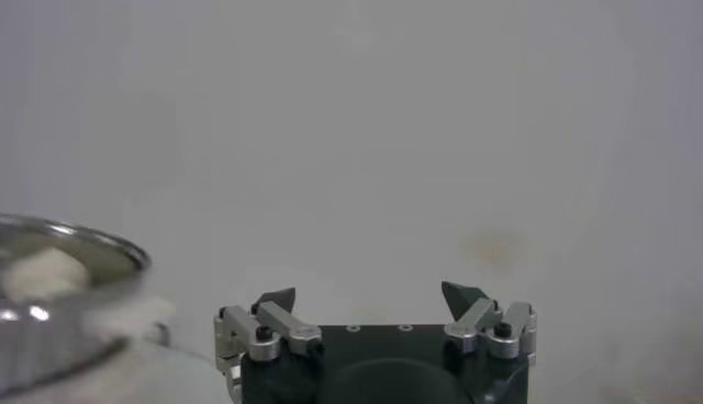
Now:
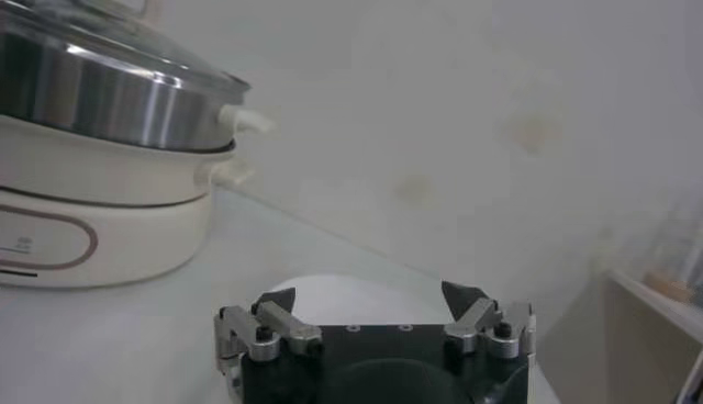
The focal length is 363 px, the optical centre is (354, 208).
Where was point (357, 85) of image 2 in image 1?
[299, 222]
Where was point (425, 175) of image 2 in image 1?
[387, 308]
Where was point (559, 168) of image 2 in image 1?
[534, 281]
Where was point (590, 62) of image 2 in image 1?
[536, 166]
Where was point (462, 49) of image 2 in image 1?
[400, 173]
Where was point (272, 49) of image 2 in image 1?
[211, 198]
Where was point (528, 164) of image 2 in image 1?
[499, 281]
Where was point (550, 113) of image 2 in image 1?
[509, 224]
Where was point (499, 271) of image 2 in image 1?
out of view
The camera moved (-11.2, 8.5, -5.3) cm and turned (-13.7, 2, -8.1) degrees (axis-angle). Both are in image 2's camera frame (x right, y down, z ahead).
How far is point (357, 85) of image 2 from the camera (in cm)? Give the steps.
Same point in image 1: (299, 222)
Lens distortion: small
Corrected for the turn = (299, 222) rotated by (13.7, -2, 8.1) degrees = (289, 125)
Disparity in x = 289 − 357 = -68 px
Pixels from centre = 289 − 354 = -65 px
Depth = (focal length × move right − pixels from centre × move ahead) ÷ disparity = (363 × (-11.2) − (-65) × (-5.3)) ÷ (-68) = (-4065.6 − 344.5) ÷ (-68) = -4410.1 ÷ (-68) = 64.9 cm
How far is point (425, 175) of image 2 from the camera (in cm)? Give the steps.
Same point in image 1: (387, 308)
Lens distortion: small
Corrected for the turn = (387, 308) rotated by (13.7, -2, 8.1) degrees = (365, 222)
Disparity in x = 365 − 425 = -60 px
Pixels from centre = 365 − 354 = 11 px
Depth = (focal length × move right − pixels from centre × move ahead) ÷ disparity = (363 × (-11.2) − 11 × (-5.3)) ÷ (-60) = (-4065.6 − (-58.3)) ÷ (-60) = -4007.3 ÷ (-60) = 66.8 cm
